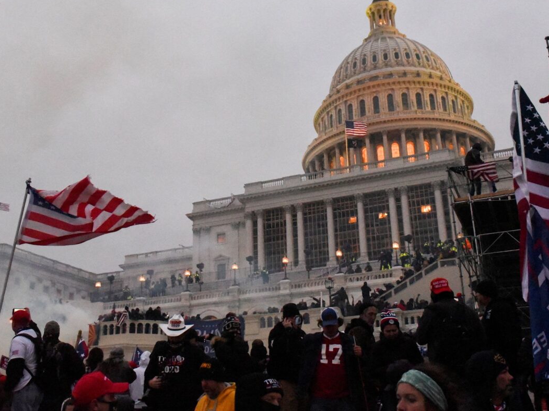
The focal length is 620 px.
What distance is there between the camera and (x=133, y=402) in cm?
824

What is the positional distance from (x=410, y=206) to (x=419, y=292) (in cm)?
2641

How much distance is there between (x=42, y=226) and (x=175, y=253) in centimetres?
6367

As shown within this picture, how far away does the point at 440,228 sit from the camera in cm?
5622

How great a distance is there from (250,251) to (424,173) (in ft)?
61.8

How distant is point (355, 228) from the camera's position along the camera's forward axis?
199 feet

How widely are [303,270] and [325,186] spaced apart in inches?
409

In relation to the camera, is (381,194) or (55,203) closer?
(55,203)

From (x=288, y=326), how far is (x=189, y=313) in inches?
1618

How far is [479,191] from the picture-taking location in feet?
77.2

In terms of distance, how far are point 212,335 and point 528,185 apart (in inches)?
233

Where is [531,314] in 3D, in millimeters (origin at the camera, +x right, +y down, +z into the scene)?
(2800, 1192, 6850)

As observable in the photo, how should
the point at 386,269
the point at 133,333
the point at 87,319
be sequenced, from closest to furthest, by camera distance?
the point at 133,333
the point at 386,269
the point at 87,319

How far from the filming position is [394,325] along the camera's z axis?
8.32 metres

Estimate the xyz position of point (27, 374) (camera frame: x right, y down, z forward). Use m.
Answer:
(-3.22, 2.21, 8.04)

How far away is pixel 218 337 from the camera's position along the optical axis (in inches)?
364

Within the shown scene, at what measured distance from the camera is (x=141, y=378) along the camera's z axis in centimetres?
1039

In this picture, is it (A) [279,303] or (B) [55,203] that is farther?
(A) [279,303]

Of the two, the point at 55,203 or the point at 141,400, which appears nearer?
the point at 141,400

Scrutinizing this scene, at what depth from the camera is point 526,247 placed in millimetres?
7428

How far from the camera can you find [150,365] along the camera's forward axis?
27.2 ft

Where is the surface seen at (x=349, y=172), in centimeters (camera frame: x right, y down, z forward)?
(760, -330, 6283)

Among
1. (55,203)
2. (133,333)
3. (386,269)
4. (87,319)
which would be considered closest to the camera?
(55,203)
